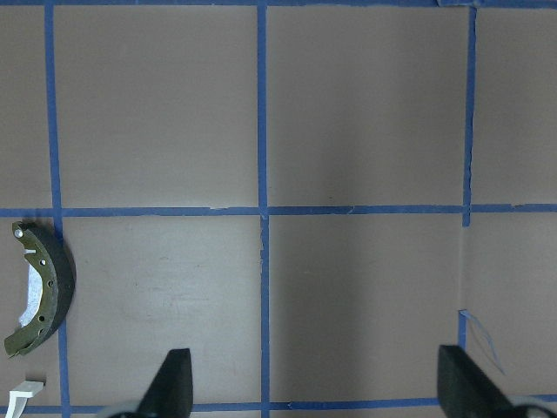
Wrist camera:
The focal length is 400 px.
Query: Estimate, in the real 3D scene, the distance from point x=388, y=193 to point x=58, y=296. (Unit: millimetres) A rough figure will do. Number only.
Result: 396
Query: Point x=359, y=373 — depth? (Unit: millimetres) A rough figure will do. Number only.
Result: 493
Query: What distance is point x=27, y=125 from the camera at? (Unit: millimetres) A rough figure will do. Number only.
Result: 461
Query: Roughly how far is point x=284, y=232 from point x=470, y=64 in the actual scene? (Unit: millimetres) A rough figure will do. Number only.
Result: 293
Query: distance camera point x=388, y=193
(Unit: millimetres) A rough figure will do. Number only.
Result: 478
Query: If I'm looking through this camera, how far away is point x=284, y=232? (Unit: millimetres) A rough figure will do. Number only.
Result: 478
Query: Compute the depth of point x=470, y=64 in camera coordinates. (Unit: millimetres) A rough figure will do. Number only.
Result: 470
